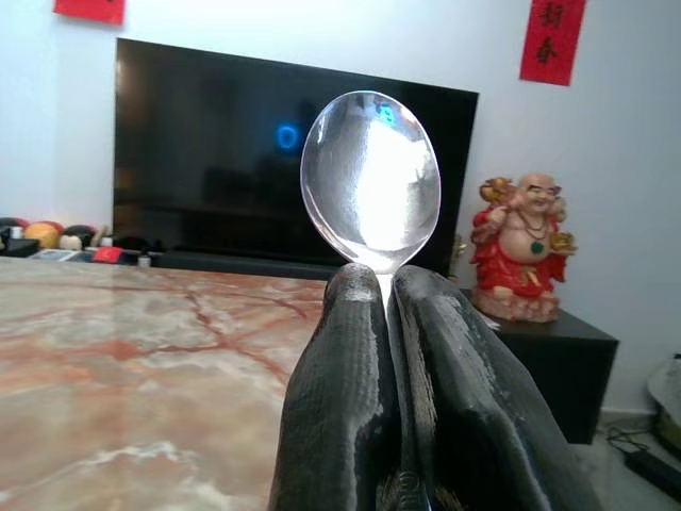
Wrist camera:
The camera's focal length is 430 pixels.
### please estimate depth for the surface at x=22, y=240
approx. 111.2 centimeters

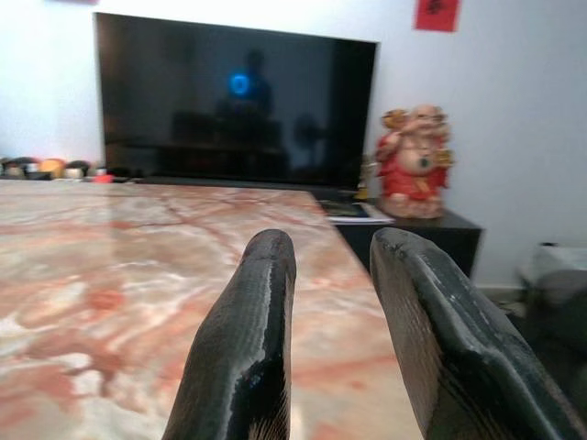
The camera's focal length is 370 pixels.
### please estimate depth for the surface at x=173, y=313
approx. 40.3 centimeters

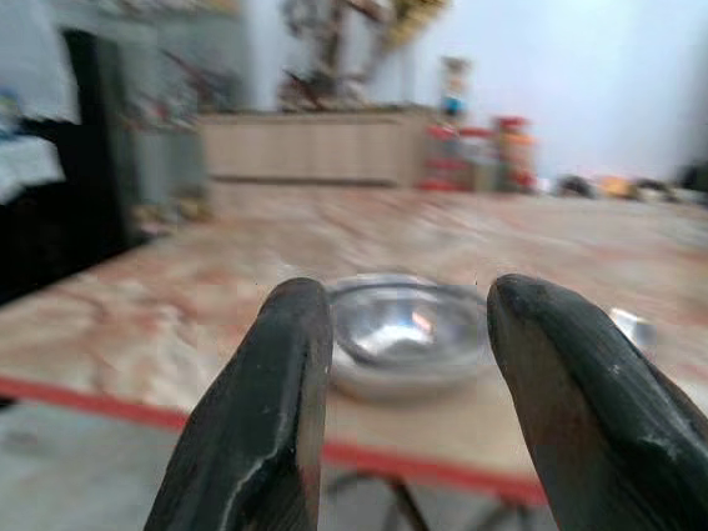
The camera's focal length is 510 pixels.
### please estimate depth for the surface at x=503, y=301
approx. 9.2 centimeters

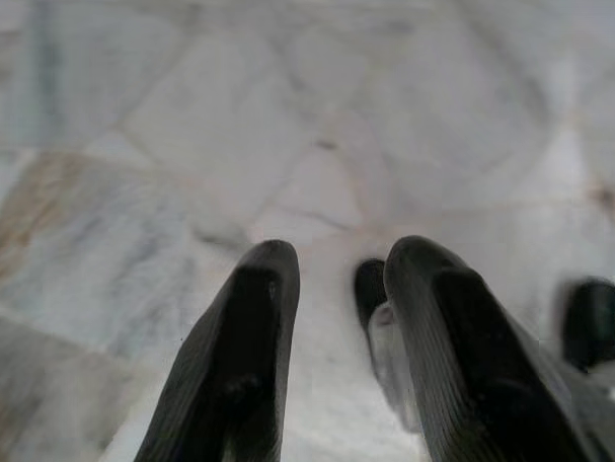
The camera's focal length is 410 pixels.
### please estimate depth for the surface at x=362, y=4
approx. 80.6 centimeters

